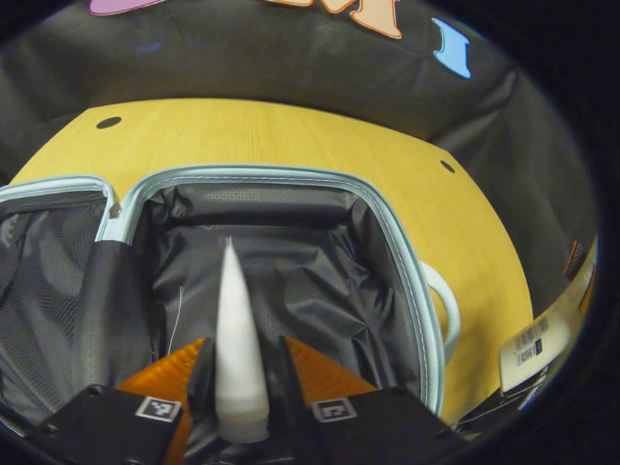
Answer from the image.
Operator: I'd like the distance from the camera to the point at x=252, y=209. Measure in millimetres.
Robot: ~214 millimetres.
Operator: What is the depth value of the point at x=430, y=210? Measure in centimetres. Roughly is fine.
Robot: ~41 centimetres.
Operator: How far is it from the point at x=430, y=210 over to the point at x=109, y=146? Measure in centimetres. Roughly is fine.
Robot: ~58 centimetres.
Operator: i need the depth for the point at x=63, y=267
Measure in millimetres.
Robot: ~108 millimetres.
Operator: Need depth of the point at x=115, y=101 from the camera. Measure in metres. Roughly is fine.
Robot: ~0.34 metres.
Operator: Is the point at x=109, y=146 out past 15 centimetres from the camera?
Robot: Yep.
